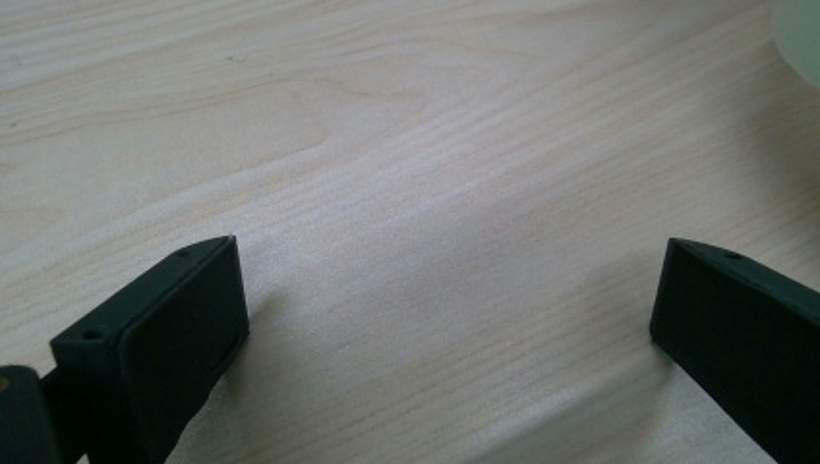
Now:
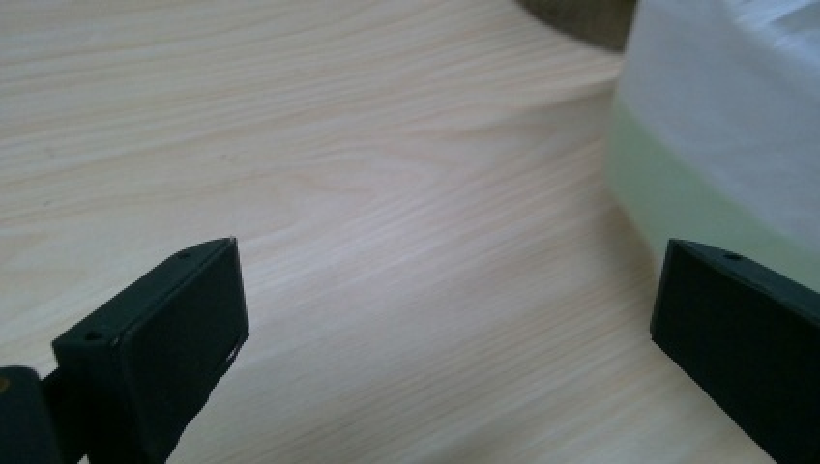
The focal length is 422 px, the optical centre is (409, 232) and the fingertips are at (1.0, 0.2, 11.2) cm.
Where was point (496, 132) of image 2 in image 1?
[589, 12]
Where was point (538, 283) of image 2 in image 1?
[664, 212]
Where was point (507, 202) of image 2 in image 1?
[612, 103]
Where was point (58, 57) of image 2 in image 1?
out of view
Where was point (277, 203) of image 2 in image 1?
[301, 116]
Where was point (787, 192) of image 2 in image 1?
out of view
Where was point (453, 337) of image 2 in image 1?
[549, 287]
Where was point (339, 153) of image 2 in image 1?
[379, 49]
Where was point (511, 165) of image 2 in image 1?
[614, 54]
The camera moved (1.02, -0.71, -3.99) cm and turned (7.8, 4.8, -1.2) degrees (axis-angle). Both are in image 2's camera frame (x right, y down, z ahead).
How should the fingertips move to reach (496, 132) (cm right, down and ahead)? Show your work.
Same point in image 1: (589, 12)
Lens distortion: small
Without the rotation = (589, 12) rotated by (-7.8, -4.8, 1.2) degrees = (543, 89)
Disparity in x = 543 - 496 = 47 px
Pixels from centre = 543 - 409 = 134 px
Depth = (focal length × move right - pixels from centre × move ahead) / disparity = (422 × 1.02 - 134 × (-3.99)) / 47 = (430.44 - (-534.66)) / 47 = 965.1 / 47 = 20.5 cm
Right of the camera = (x - centre x) × depth / focal length = (496 - 409) × 20.5 / 422 = 4.2 cm
Down from the camera = (y - centre y) × depth / focal length = (132 - 232) × 20.5 / 422 = -4.9 cm
From the fingertips = (right, down, depth) - fingertips = (4.2, -4.9, 20.5) - (1.0, 0.2, 11.2) = (3.2, -5.1, 9.3) cm
If I closed now, would that point be between the fingertips? no
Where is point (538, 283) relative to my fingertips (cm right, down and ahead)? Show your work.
Same point in image 1: (664, 212)
Lens distortion: small
Without the rotation = (664, 212) rotated by (-7.8, -4.8, 1.2) degrees = (618, 274)
Disparity in x = 618 - 538 = 80 px
Pixels from centre = 618 - 409 = 209 px
Depth = (focal length × move right - pixels from centre × move ahead) / disparity = (422 × 1.02 - 209 × (-3.99)) / 80 = (430.44 - (-833.91)) / 80 = 1264.35 / 80 = 15.8 cm
Right of the camera = (x - centre x) × depth / focal length = (538 - 409) × 15.8 / 422 = 4.8 cm
Down from the camera = (y - centre y) × depth / focal length = (283 - 232) × 15.8 / 422 = 1.9 cm
From the fingertips = (right, down, depth) - fingertips = (4.8, 1.9, 15.8) - (1.0, 0.2, 11.2) = (3.8, 1.7, 4.6) cm
If I closed now, would that point be between the fingertips? no
